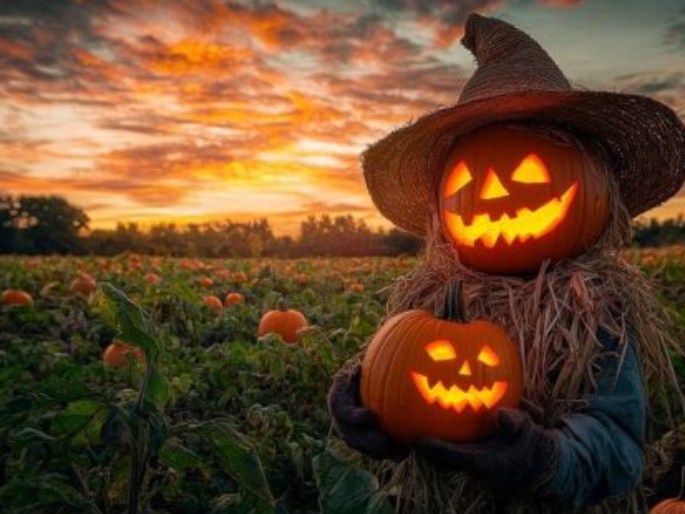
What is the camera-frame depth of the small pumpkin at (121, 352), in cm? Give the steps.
Opposite edges: (102, 361), (143, 353)
Real size across the line of sight ≈ 35.0 cm
Size in pixels = √((143 - 102)² + (361 - 353)²) = 42 px
Focal length ≈ 550 px
Distance from the camera = focal length · real size / size in pixels = 550 · 35.0 / 42 = 458.3 cm
